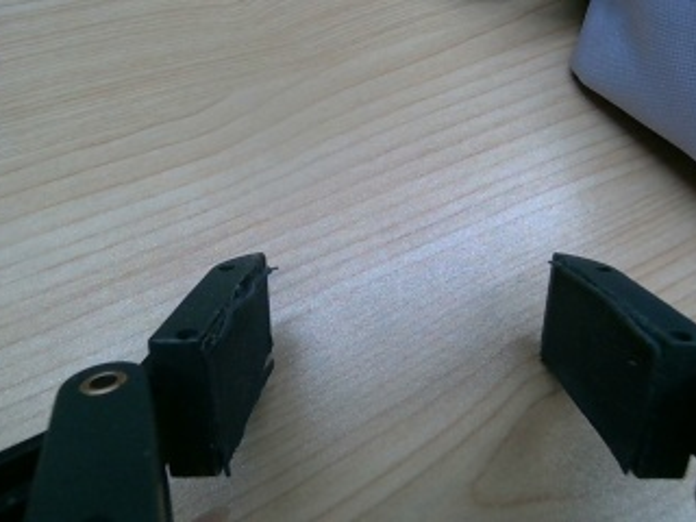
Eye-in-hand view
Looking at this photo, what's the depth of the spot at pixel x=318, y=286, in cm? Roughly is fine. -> 12 centimetres.
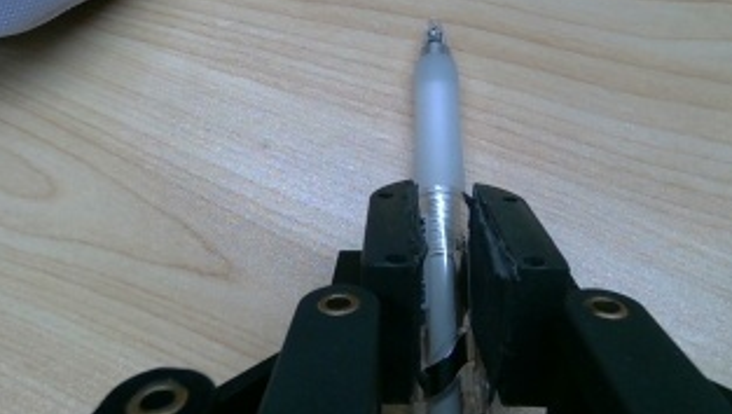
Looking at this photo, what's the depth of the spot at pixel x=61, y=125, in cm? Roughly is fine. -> 13 centimetres.
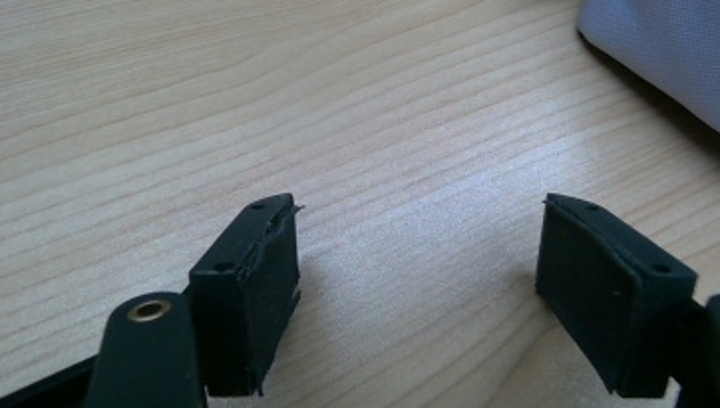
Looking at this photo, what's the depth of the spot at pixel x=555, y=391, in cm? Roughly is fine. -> 9 centimetres.
